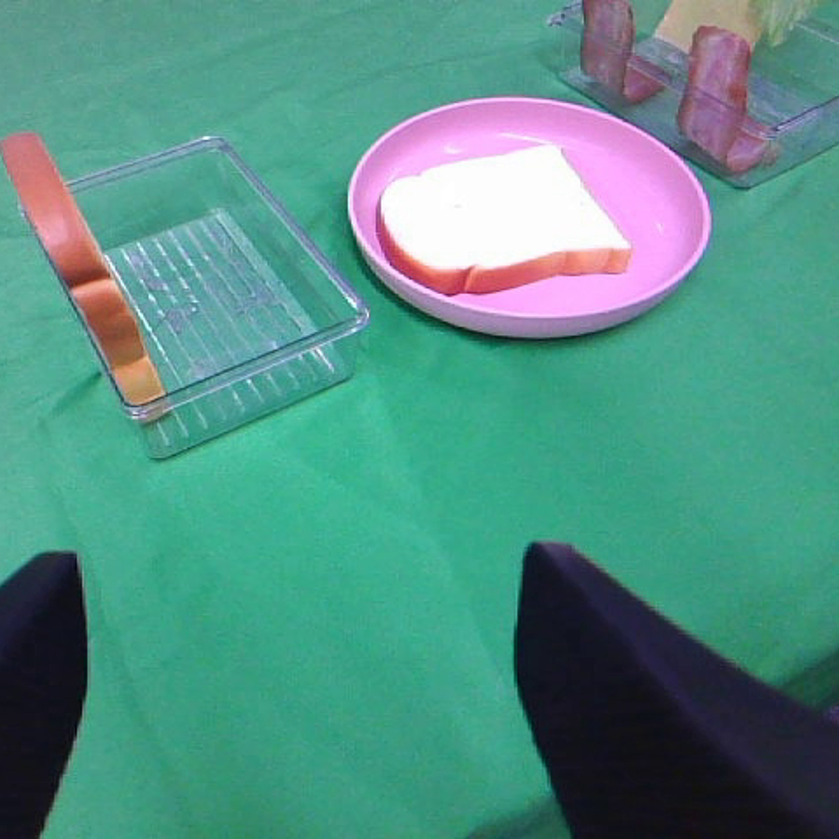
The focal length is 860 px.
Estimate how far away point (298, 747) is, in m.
0.346
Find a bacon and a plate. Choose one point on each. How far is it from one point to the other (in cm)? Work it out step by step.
Bacon: pixel (714, 121), depth ≈ 55.7 cm
Plate: pixel (640, 182), depth ≈ 54.9 cm
Gap in the image plane ≈ 6.4 cm
Depth gap = 55.7 − 54.9 = 0.8 cm
Straight-line distance = √(gap in the image plane² + depth gap²) = √(6.4² + 0.8²) = 6.4 cm
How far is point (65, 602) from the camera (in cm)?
10.9
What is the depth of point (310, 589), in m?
0.391
